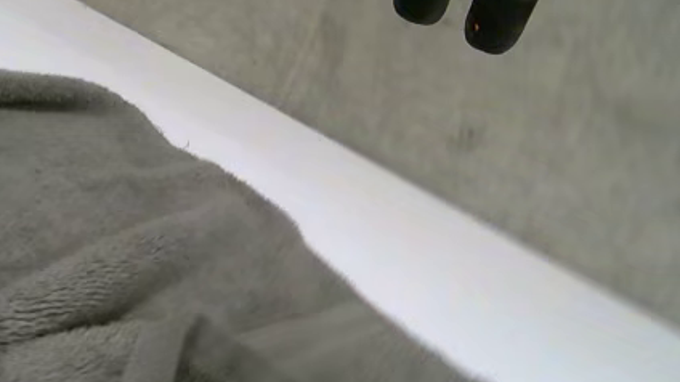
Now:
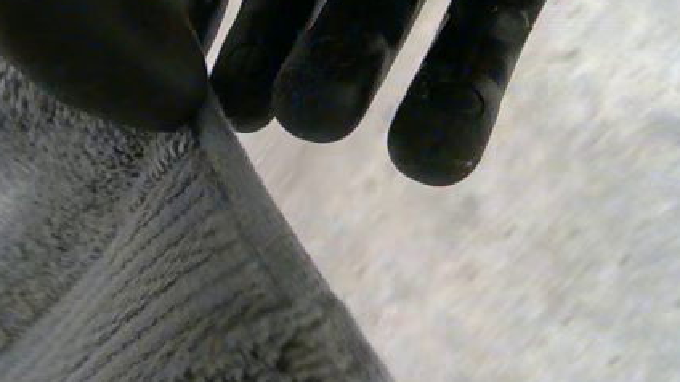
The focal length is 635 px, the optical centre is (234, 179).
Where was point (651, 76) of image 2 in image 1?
out of view
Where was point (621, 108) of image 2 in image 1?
out of view
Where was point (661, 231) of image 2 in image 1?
out of view
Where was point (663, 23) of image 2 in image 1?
out of view
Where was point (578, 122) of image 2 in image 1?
out of view
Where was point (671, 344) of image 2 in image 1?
out of view
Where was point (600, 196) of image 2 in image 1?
out of view
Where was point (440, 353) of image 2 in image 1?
out of view
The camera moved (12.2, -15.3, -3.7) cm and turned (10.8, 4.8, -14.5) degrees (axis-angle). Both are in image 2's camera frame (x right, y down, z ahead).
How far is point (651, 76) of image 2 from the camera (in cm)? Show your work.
Match in image 1: out of view, so can't triangulate
Depth: about 58.0 cm
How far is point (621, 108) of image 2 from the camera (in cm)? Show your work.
Match in image 1: out of view, so can't triangulate
Depth: about 58.9 cm
